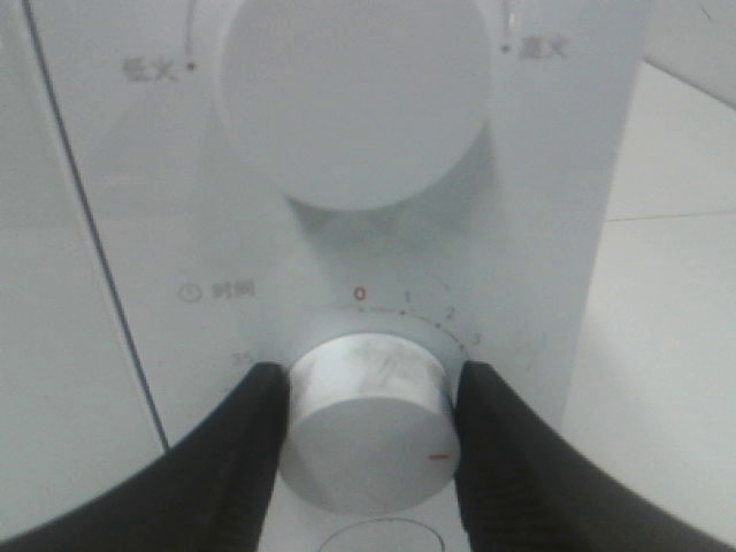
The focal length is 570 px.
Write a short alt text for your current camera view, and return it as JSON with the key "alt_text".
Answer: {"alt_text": "Black gripper fingers holding a white dial on a white appliance panel"}
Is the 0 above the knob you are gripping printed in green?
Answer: No, the 0 is printed in red.
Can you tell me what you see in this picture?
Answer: Two black gripper fingers are closed around a small white knob on the white control panel of what looks like a microwave, with a larger round knob above it.
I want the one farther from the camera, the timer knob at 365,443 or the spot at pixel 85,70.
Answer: timer knob at 365,443
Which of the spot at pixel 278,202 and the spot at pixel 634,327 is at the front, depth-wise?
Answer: spot at pixel 278,202
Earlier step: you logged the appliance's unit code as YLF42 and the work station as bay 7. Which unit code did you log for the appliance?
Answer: YLF42
